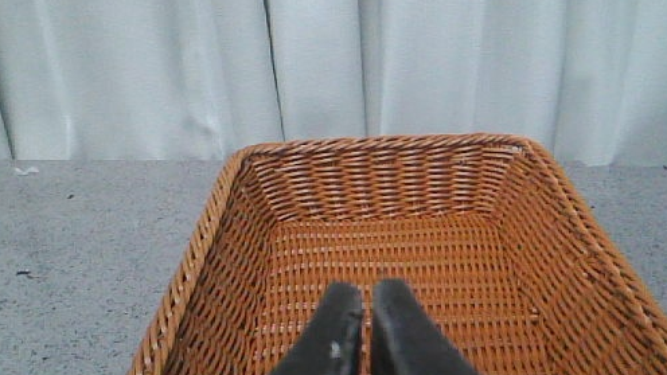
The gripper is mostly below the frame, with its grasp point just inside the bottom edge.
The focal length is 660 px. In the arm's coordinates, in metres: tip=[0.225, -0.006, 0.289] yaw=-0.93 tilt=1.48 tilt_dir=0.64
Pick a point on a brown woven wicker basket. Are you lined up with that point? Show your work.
Brown woven wicker basket: pixel (605, 320)
Where the gripper would land, going straight down: below the picture
Offset right in the picture ≈ 0.130 m
Offset up in the picture ≈ 0.181 m
Picture right, in the arm's axes = (cos(yaw), sin(yaw)) = (cos(-0.93), sin(-0.93)) = (0.598, -0.802)
Picture up, in the arm's axes = (-sin(yaw), cos(yaw)) = (0.802, 0.598)
Move = offset right · picture right + offset up · picture up = 0.130 · (0.598, -0.802) + 0.181 · (0.802, 0.598) = (0.223, 0.004) m
New position = tip + move = (0.225, -0.006) + (0.223, 0.004) = (0.448, -0.002) m
Length of the move = √(0.223² + 0.004²) = 0.223 m
Lined up (within 0.02 m)? 0.223 ≥ 0.02, so no
